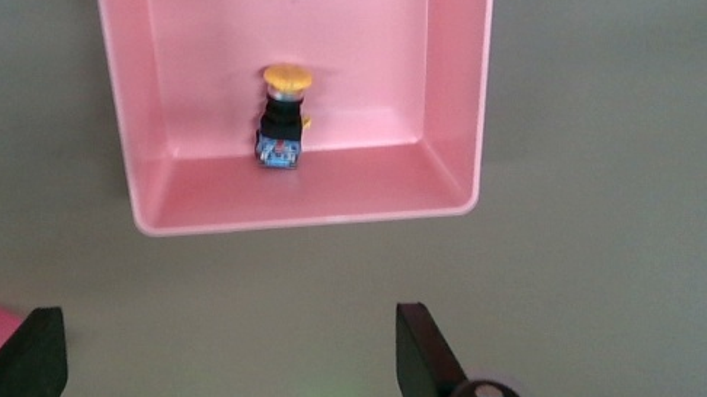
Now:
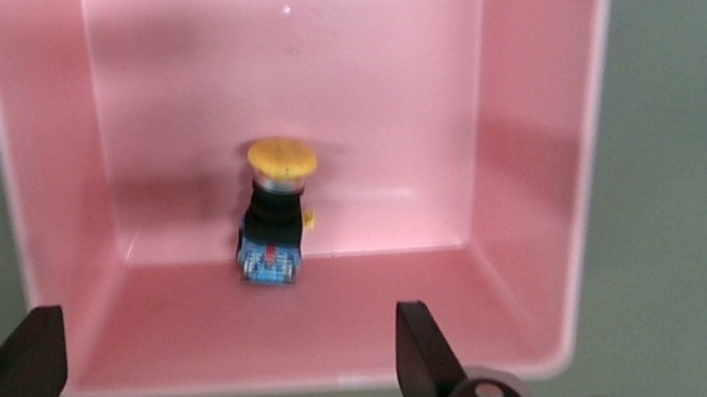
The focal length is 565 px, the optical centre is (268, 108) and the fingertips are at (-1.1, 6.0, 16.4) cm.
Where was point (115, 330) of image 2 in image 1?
[173, 198]
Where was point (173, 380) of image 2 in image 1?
[217, 222]
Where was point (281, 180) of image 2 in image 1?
[288, 92]
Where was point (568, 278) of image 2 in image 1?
[476, 150]
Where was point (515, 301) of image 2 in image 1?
[448, 174]
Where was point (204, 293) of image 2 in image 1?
[232, 175]
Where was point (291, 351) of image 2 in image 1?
[296, 204]
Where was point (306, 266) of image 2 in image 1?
[304, 156]
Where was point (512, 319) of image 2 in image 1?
[446, 185]
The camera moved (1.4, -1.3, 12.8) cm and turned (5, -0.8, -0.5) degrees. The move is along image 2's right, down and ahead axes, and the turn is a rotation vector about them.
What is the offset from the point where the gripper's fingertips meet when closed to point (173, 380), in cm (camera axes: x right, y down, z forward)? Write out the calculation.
In image 1: (217, 222)
Lens distortion: small
Corrected for the turn = (217, 222) rotated by (-5, 0.8, 0.5) degrees = (223, 274)
Disparity in y = 274 - 380 = -106 px
Pixels from centre = 274 - 108 = 166 px
Depth = (focal length * move down - pixels from centre * move ahead) / disparity = (565 * (-1.3) - 166 * 12.8) / (-106) = (-734.5 - 2124.8) / (-106) = -2859.3 / (-106) = 27.0 cm
Right of the camera ~ -4.5 cm
Down from the camera ~ 13.1 cm
Offset = (right, down, depth) - fingertips = (-4.5, 13.1, 27.0) - (-1.1, 6.0, 16.4) = (-3.4, 7.1, 10.6) cm
Is that point where the fingertips would close? no
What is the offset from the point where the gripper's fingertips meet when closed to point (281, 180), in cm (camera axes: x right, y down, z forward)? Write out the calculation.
In image 1: (288, 92)
Lens distortion: small
Corrected for the turn = (288, 92) rotated by (-5, 0.8, 0.5) degrees = (296, 142)
Disparity in y = 142 - 180 = -38 px
Pixels from centre = 142 - 108 = 34 px
Depth = (focal length * move down - pixels from centre * move ahead) / disparity = (565 * (-1.3) - 34 * 12.8) / (-38) = (-734.5 - 435.2) / (-38) = -1169.7 / (-38) = 30.8 cm
Right of the camera = (x - centre x) * depth / focal length = (281 - 268) * 30.8 / 565 = 0.7 cm
Down from the camera = (y - centre y) * depth / focal length = (180 - 108) * 30.8 / 565 = 3.9 cm
Offset = (right, down, depth) - fingertips = (0.7, 3.9, 30.8) - (-1.1, 6.0, 16.4) = (1.8, -2.1, 14.4) cm
Is that point where the fingertips would close? no
